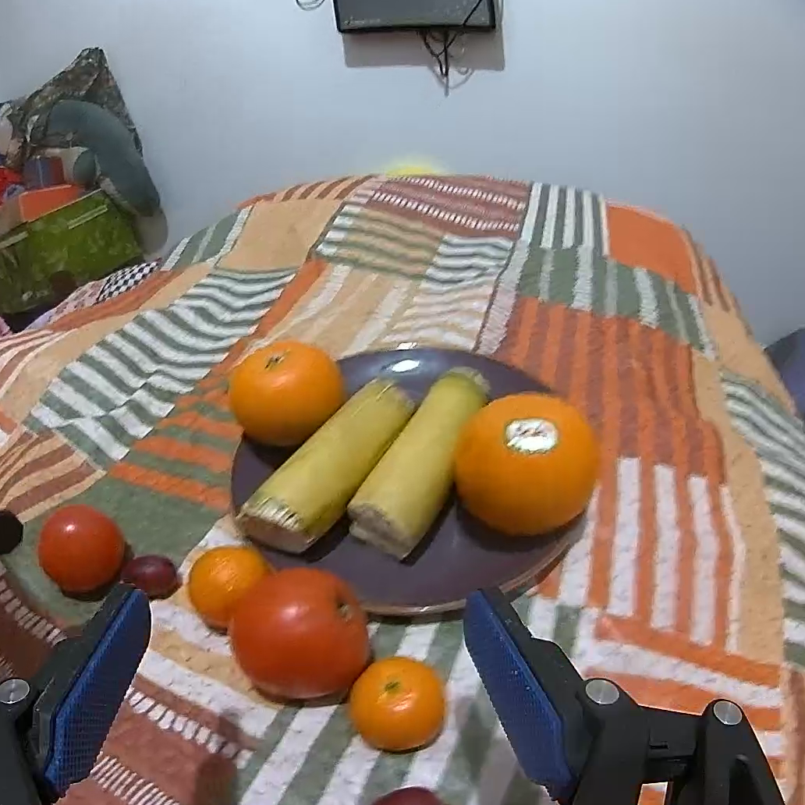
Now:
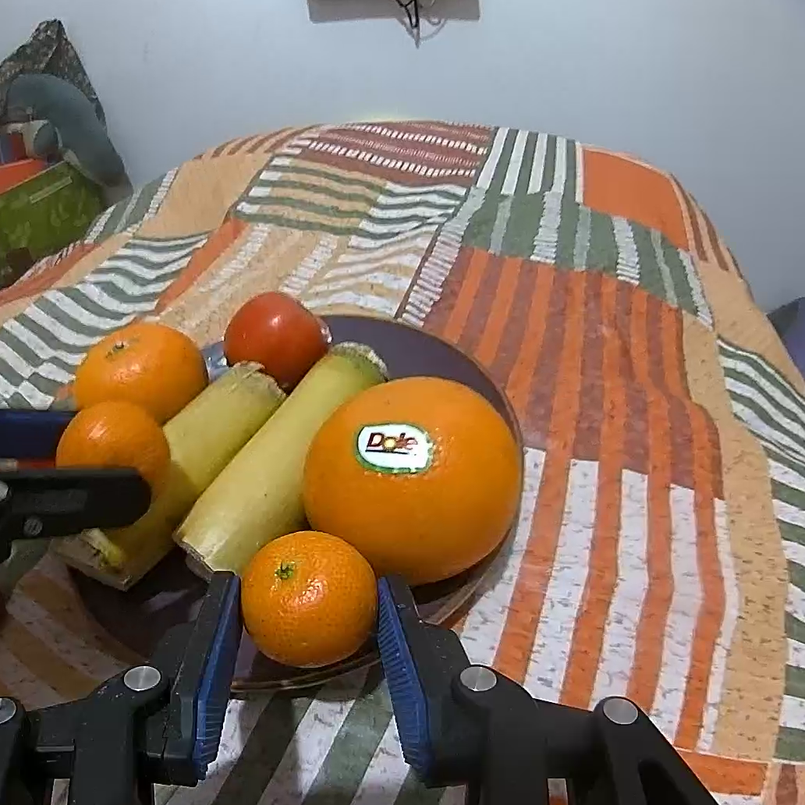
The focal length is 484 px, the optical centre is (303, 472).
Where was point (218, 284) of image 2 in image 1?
[311, 315]
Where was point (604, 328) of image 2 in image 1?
[633, 362]
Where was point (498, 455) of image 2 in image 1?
[588, 441]
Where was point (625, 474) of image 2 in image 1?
[657, 467]
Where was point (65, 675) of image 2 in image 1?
hidden
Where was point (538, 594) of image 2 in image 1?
[608, 545]
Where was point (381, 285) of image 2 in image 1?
[458, 324]
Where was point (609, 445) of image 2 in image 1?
[644, 448]
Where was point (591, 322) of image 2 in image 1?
[623, 357]
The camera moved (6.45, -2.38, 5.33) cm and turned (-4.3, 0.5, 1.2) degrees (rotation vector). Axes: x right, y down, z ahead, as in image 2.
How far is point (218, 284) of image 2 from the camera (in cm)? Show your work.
In image 1: (311, 315)
Lens distortion: too large to triangulate
Estimated depth ≈ 33.7 cm
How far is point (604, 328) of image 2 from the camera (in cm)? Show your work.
In image 1: (633, 362)
Lens distortion: too large to triangulate
Estimated depth ≈ 23.8 cm
